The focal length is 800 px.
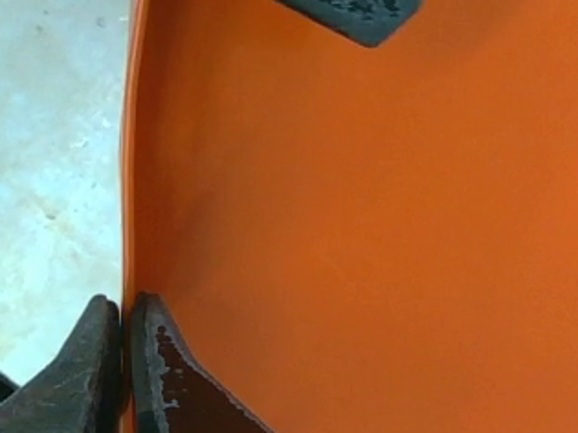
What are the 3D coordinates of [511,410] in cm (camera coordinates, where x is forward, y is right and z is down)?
(20.2, 5.2, 4.6)

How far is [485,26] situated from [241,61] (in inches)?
2.15

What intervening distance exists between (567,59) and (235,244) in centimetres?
8.6

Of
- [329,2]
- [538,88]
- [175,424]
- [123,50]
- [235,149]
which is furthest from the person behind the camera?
[123,50]

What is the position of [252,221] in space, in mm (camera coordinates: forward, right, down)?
(165, -8, 1)

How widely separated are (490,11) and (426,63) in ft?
0.060

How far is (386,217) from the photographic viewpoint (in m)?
0.177

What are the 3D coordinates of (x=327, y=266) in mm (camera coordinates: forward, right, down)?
(174, 7, 11)

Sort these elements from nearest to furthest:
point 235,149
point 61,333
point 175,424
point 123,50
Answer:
point 175,424 < point 235,149 < point 123,50 < point 61,333

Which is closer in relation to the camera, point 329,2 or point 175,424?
point 175,424

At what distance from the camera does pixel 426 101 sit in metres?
0.174

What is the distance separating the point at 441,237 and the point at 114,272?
145mm

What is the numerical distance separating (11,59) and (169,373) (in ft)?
0.670

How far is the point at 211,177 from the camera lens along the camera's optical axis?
0.160 metres

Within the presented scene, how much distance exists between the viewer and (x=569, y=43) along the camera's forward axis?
0.613 feet

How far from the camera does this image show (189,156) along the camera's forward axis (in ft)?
0.515

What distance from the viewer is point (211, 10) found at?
0.152 meters

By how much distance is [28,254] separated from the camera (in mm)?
287

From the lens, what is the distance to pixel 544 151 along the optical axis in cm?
18.9

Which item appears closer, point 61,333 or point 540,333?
point 540,333

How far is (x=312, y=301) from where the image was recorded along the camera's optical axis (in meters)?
0.175

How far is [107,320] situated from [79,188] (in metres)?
0.168

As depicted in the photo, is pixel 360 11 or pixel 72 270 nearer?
pixel 360 11
